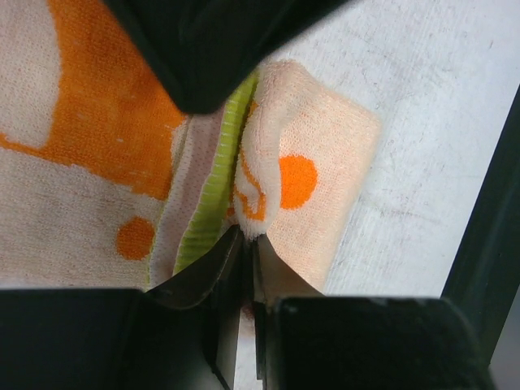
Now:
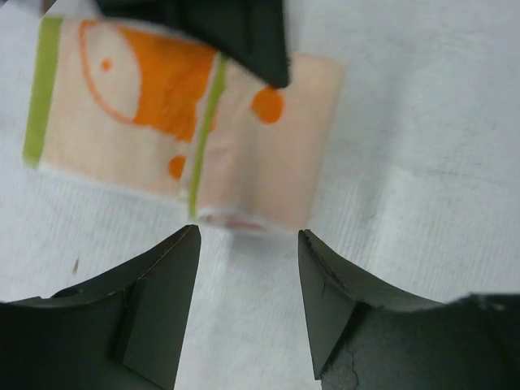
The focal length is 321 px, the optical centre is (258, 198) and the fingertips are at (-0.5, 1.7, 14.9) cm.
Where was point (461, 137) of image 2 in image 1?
[420, 177]
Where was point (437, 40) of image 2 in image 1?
[422, 70]
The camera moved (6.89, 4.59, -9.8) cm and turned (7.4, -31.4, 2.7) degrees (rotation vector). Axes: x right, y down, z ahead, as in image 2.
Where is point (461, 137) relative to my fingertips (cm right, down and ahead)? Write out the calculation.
Same point in image 1: (420, 177)
Lens distortion: small
With the camera's turn undone = (420, 177) rotated by (-7.4, 31.4, -2.7) degrees = (773, 201)
Shift in x = 773 − 461 = 312 px
Pixels from centre = 773 − 258 = 515 px
Depth = (focal length × move right − pixels from centre × move ahead) ÷ shift = (321 × 6.89 − 515 × (-9.8)) ÷ 312 = (2211.69 − (-5047)) ÷ 312 = 7258.69 ÷ 312 = 23.3 cm
Right of the camera ≈ 14.9 cm
Down from the camera ≈ -4.5 cm
Offset = (right, down, depth) − fingertips = (14.9, -4.5, 23.3) − (-0.5, 1.7, 14.9) = (15.4, -6.2, 8.4) cm
If I closed now, would that point be between the fingertips? no
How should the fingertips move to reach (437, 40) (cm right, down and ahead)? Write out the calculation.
Same point in image 1: (422, 70)
Lens distortion: small
With the camera's turn undone = (422, 70) rotated by (-7.4, 31.4, -2.7) degrees = (740, 34)
Shift in x = 740 − 437 = 303 px
Pixels from centre = 740 − 258 = 482 px
Depth = (focal length × move right − pixels from centre × move ahead) ÷ shift = (321 × 6.89 − 482 × (-9.8)) ÷ 303 = (2211.69 − (-4723.6)) ÷ 303 = 6935.29 ÷ 303 = 22.9 cm
Right of the camera ≈ 13.0 cm
Down from the camera ≈ -11.5 cm
Offset = (right, down, depth) − fingertips = (13.0, -11.5, 22.9) − (-0.5, 1.7, 14.9) = (13.5, -13.2, 8.0) cm
If I closed now, would that point be between the fingertips? no
